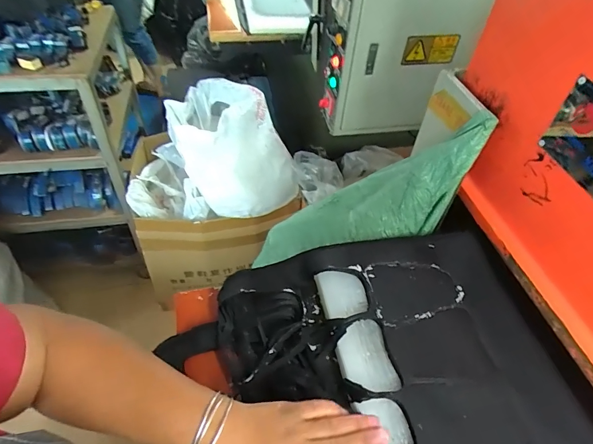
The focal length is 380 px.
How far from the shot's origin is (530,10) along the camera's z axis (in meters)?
0.53

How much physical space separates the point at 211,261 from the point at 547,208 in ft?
3.64

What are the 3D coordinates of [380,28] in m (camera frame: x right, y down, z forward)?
(0.214, -0.493, 0.956)

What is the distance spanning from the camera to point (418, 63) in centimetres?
105.5

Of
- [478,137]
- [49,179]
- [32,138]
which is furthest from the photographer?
[49,179]

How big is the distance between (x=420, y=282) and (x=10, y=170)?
1.21m

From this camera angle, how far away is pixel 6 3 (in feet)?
3.21

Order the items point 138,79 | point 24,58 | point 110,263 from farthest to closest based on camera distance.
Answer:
point 138,79
point 110,263
point 24,58

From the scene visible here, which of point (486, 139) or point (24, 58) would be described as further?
point (24, 58)

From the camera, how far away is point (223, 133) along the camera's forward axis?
46.19 inches

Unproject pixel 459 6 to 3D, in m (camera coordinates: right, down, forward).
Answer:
(0.407, -0.540, 0.940)

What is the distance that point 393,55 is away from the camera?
1.02 m

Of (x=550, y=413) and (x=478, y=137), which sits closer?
(x=550, y=413)

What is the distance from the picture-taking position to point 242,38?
4.323ft

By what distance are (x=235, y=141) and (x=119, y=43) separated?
2.586 ft

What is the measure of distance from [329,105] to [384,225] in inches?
24.37

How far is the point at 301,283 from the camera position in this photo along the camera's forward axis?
0.62 meters

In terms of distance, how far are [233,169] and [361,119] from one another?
0.43 m

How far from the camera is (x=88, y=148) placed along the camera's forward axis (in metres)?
1.20

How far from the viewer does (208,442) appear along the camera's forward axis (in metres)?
0.34

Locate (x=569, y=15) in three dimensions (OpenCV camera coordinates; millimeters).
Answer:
(339, -257, 467)

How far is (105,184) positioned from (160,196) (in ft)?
0.79

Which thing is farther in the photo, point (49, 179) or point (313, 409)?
point (49, 179)
